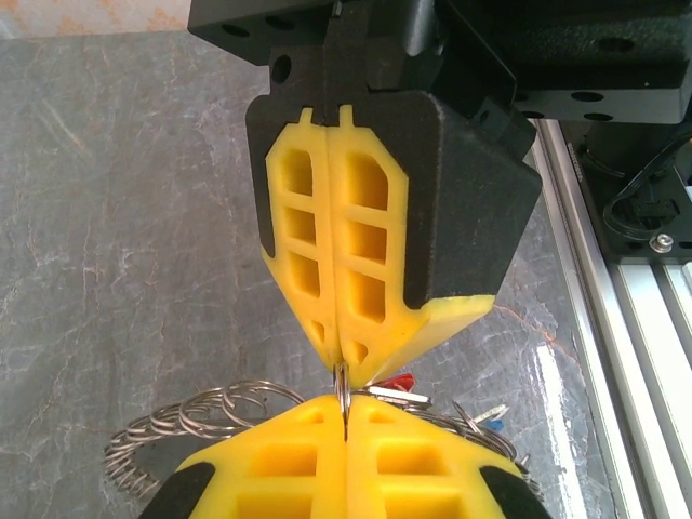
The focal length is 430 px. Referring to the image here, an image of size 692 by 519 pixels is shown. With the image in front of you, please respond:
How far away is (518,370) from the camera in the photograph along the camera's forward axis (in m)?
0.265

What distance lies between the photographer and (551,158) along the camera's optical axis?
0.363 metres

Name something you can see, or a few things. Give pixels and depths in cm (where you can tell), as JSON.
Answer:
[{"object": "blue-headed key", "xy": [494, 424], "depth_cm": 24.8}, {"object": "red-headed key", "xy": [400, 383]}]

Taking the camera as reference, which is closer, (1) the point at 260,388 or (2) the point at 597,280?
(1) the point at 260,388

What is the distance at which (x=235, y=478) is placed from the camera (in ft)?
0.201

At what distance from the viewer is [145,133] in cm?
42.9

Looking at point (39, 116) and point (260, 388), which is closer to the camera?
point (260, 388)

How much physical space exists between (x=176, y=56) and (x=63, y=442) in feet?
1.413

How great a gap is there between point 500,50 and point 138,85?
0.495 m

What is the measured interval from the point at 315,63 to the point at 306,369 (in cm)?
22.3

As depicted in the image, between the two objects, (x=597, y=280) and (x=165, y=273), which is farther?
(x=165, y=273)

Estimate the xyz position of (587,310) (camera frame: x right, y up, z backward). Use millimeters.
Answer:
(166, -34, -283)

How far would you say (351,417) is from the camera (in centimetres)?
7.9

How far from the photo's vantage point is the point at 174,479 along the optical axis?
6.1cm

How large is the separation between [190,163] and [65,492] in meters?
0.272

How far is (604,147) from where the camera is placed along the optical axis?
0.319 m

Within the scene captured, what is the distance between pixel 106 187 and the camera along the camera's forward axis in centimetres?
39.0

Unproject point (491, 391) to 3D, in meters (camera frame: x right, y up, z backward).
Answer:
(0.092, -0.080, -0.259)
